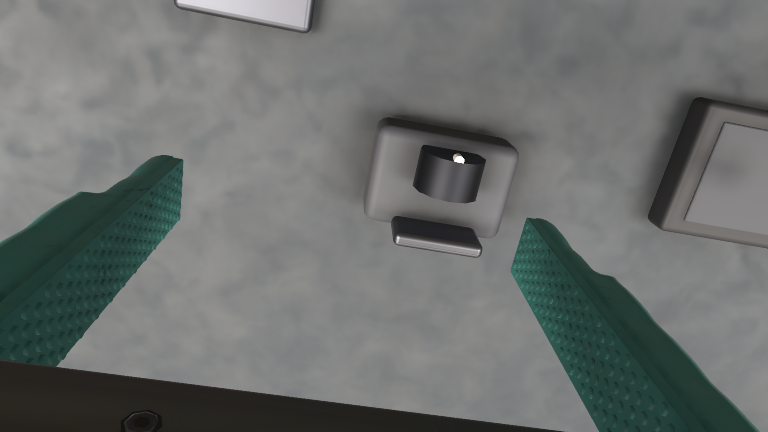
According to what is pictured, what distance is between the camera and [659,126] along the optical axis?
409 mm

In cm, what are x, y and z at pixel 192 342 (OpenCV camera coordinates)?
(-16.1, 10.7, 46.0)

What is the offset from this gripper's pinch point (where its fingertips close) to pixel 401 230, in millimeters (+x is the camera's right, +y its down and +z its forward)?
(22, 9, 147)

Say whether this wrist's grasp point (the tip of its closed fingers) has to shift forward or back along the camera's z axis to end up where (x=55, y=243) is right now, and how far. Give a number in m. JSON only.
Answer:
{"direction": "back", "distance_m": 0.085}

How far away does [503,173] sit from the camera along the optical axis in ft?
1.231

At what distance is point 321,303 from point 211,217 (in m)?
0.112

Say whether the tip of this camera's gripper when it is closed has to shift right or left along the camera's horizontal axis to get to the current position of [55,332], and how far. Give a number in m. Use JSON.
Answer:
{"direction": "left", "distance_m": 0.060}

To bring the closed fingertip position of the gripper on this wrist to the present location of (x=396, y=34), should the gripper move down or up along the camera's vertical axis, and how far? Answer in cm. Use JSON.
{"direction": "up", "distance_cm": 12.6}

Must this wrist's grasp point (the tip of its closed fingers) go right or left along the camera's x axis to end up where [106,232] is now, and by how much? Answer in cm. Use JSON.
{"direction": "left", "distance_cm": 5.9}

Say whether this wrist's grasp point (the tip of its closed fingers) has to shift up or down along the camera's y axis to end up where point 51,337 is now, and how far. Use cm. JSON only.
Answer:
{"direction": "down", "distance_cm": 2.5}

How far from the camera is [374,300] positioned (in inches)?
17.83

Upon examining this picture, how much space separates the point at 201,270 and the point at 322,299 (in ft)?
0.326

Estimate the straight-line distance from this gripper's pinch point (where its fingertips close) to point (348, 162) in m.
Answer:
0.206

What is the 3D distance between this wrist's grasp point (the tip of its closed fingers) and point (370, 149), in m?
0.205

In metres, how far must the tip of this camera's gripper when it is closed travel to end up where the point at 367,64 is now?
0.206

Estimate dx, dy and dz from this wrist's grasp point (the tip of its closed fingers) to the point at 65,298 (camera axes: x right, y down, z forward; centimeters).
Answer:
(-6.0, 1.8, -8.7)

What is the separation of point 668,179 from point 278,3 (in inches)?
12.18

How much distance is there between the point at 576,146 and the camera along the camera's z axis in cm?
41.2

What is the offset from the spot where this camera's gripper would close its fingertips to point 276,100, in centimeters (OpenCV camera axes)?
(-6.6, -8.3, 18.3)

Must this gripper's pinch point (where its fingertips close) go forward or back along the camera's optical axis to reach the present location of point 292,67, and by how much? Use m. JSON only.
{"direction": "forward", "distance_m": 0.175}
